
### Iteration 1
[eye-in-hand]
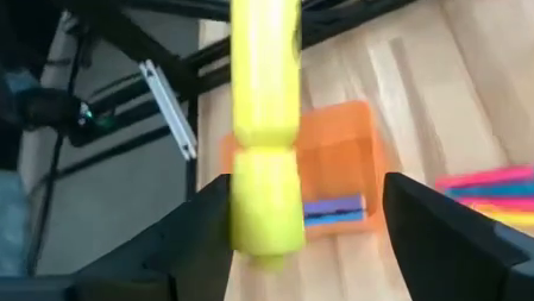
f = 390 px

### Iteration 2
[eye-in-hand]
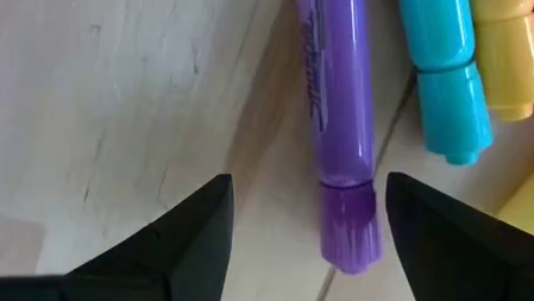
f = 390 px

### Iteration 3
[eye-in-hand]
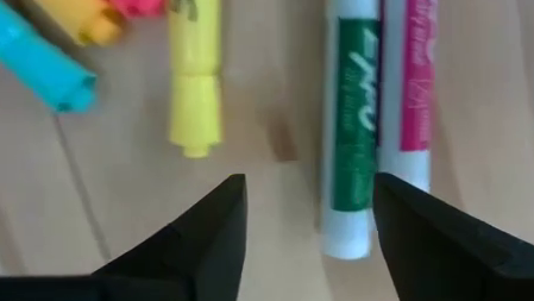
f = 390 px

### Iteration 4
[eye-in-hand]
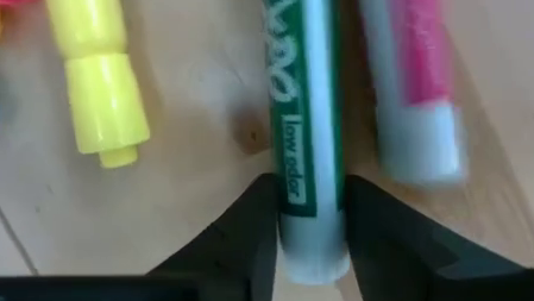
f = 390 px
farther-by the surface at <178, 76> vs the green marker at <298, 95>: 2.1 centimeters
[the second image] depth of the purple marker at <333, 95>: 9.7 centimeters
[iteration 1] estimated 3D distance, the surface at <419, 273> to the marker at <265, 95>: 5.5 centimeters
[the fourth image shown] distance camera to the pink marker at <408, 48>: 7.7 centimeters
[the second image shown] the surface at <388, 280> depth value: 12.9 centimeters
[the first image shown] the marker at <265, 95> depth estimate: 9.5 centimeters
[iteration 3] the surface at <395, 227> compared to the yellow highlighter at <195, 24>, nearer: the surface at <395, 227>
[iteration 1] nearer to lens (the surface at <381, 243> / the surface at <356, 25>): the surface at <381, 243>
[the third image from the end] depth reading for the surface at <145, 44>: 10.5 centimeters
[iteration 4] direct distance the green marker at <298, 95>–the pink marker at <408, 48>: 2.4 centimeters
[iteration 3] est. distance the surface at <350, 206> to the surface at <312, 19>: 6.5 centimeters
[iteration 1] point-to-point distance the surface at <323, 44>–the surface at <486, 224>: 48.7 centimeters
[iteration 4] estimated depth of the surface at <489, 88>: 9.4 centimeters
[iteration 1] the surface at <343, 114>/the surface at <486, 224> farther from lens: the surface at <343, 114>
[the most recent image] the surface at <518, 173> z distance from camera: 9.8 centimeters
